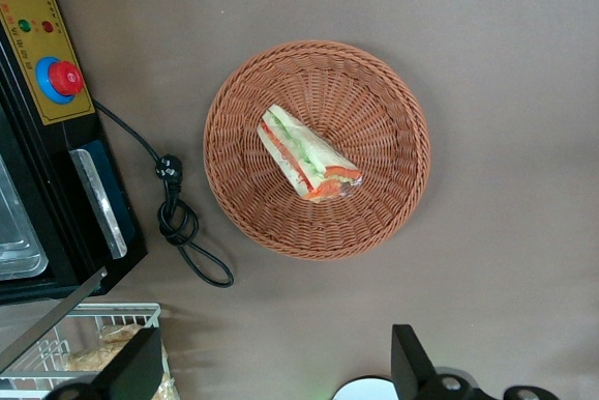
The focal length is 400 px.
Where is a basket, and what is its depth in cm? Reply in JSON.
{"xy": [385, 199], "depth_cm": 55.5}
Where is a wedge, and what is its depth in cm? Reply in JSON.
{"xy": [307, 152], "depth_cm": 46.4}
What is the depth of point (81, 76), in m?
0.533
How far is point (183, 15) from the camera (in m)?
0.527
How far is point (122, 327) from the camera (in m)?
0.687
